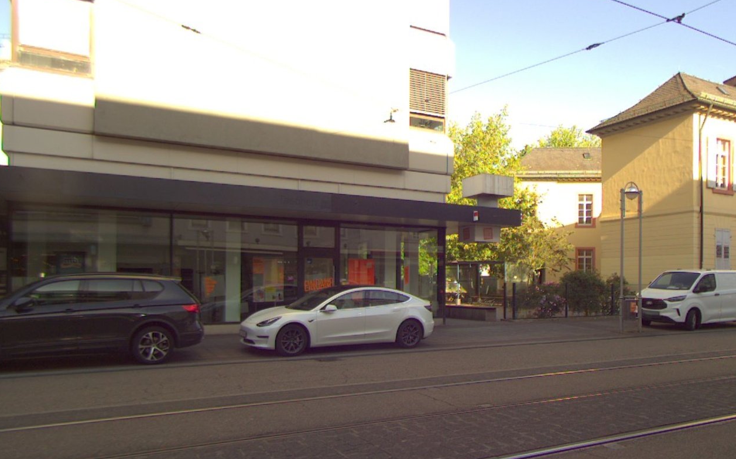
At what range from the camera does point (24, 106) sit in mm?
14498

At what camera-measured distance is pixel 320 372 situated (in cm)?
927

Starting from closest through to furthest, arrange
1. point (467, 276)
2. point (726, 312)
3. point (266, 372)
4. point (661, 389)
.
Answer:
point (661, 389)
point (266, 372)
point (726, 312)
point (467, 276)

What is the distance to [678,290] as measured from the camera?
17781 millimetres

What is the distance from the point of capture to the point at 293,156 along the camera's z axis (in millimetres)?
17118

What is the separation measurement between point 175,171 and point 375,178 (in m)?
5.75

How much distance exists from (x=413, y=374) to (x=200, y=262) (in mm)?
12484

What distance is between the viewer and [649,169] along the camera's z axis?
86.6ft

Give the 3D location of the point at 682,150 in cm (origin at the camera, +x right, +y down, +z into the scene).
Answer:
(1402, -342, 2481)

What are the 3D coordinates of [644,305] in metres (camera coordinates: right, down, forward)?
(9.17, 2.40, 18.23)

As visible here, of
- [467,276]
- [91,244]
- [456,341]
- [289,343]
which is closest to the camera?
[289,343]

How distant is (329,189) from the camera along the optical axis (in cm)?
1553

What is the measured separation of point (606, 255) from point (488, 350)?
1908 centimetres

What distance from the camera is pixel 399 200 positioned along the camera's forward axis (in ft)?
53.8

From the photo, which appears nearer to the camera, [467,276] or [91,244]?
[91,244]

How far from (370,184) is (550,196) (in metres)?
27.9

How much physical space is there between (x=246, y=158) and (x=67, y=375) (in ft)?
27.1

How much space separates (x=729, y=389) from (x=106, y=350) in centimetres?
1125

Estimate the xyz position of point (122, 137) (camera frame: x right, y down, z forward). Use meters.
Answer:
(-6.10, -2.18, 15.35)

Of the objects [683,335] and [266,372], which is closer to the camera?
[266,372]

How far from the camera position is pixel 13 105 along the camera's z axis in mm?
14366

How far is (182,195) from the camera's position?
14.0 metres

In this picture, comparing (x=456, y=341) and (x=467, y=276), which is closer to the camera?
(x=456, y=341)
